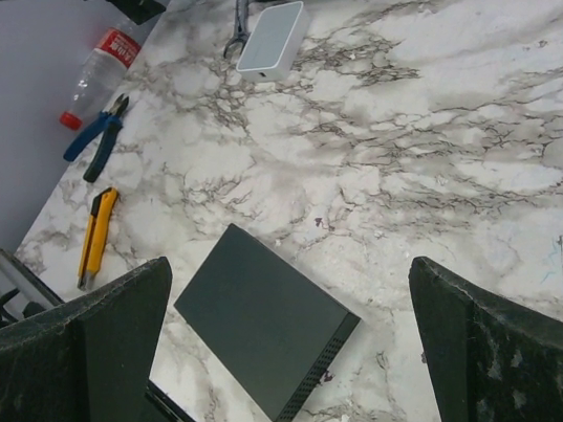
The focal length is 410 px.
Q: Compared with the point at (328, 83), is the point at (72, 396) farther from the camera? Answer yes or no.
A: no
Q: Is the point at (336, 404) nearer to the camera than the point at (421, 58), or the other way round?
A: the point at (336, 404)
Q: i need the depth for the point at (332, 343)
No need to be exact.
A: 31 centimeters
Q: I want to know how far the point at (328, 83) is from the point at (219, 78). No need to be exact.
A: 19 centimeters
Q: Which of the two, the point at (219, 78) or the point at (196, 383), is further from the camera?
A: the point at (219, 78)
